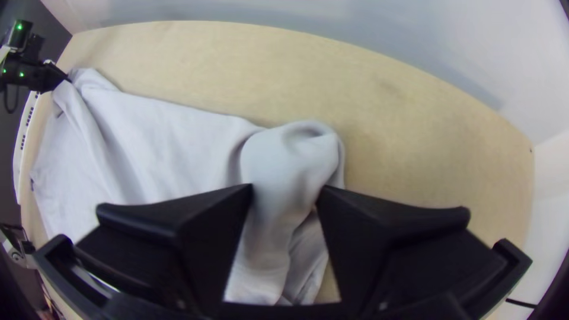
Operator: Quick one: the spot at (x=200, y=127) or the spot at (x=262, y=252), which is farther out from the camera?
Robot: spot at (x=200, y=127)
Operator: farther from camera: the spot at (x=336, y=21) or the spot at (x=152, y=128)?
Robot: spot at (x=336, y=21)
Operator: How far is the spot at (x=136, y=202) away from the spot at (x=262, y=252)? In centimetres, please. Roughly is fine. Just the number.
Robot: 14
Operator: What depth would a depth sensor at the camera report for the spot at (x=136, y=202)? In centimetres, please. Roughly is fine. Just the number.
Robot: 15
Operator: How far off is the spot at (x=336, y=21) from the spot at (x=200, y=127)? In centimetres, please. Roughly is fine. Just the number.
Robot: 27
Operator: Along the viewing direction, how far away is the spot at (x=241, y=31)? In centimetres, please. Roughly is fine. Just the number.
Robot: 21
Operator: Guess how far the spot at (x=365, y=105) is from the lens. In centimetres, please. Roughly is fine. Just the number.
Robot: 17
